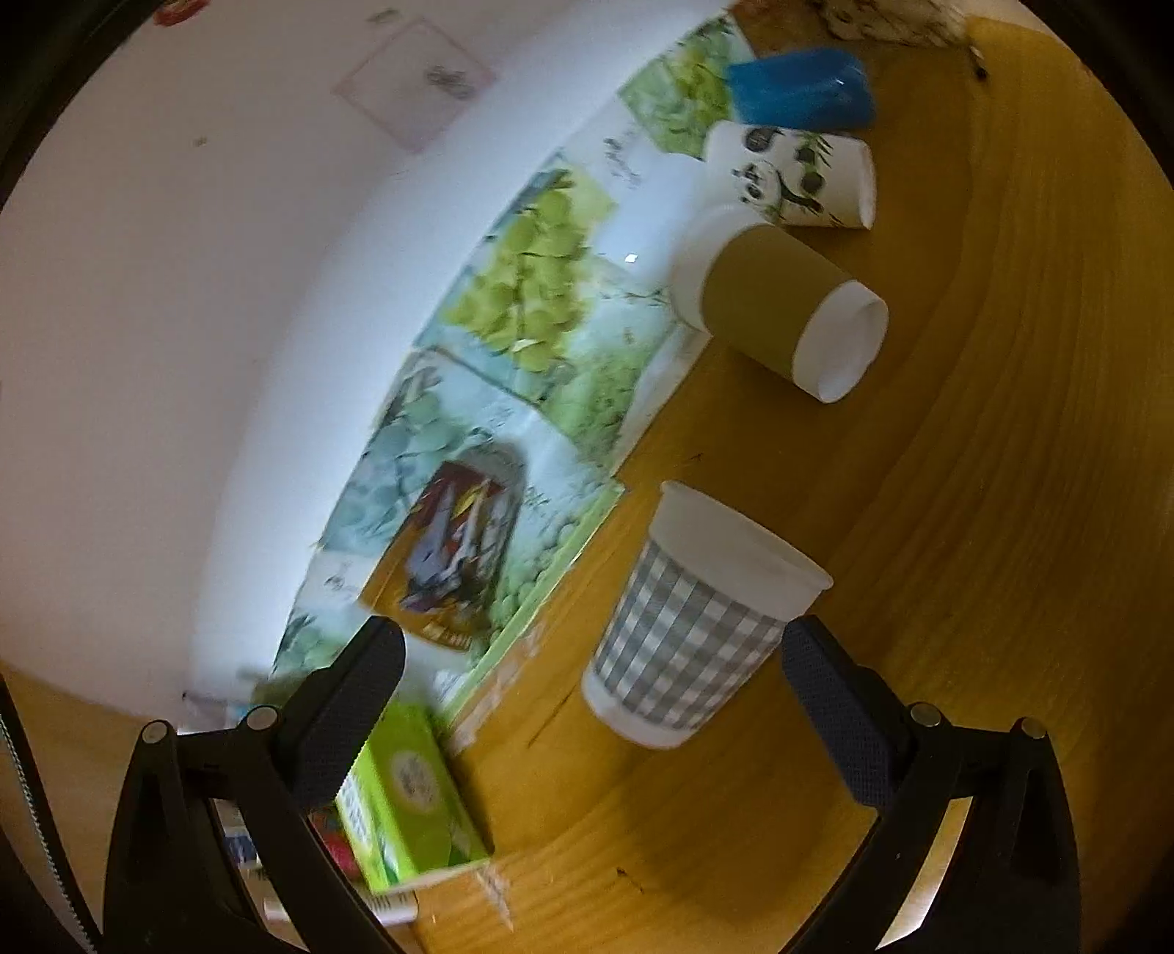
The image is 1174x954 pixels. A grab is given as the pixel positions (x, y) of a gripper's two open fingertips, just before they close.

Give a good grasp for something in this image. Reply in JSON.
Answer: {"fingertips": [[715, 366], [833, 248]]}

